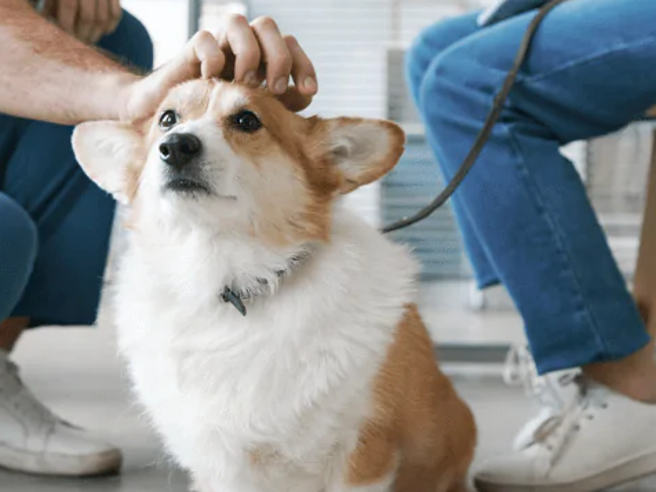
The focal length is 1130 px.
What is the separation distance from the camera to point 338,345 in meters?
1.14

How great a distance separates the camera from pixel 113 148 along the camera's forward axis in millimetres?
1211

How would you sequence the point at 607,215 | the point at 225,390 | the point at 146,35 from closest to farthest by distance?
the point at 225,390 < the point at 146,35 < the point at 607,215

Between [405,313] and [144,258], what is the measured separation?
0.29m

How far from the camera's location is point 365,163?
120 cm

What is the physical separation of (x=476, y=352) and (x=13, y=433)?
163 cm

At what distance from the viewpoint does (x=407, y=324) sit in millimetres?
1252

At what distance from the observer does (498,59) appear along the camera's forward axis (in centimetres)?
153

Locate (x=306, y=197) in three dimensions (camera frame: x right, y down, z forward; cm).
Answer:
(-2, -5, 117)

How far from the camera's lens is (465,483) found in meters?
1.48

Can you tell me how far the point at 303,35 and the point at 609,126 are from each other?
1.67m

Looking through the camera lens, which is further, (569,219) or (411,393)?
(569,219)

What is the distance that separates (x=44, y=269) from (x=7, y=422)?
24 cm

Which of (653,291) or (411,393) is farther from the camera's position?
(653,291)

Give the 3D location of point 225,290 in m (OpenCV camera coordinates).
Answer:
(-0.11, 0.05, 1.17)

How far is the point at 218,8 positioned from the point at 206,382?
7.02 feet

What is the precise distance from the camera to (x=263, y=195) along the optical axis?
1.14 m

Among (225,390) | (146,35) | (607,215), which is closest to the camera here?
(225,390)

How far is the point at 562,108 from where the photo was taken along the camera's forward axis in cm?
154

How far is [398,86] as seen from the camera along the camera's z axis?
3155mm

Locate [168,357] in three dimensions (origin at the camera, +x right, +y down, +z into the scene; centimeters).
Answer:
(-17, 12, 118)

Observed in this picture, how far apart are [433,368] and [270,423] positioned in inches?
10.7

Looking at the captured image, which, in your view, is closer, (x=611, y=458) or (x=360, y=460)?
(x=360, y=460)
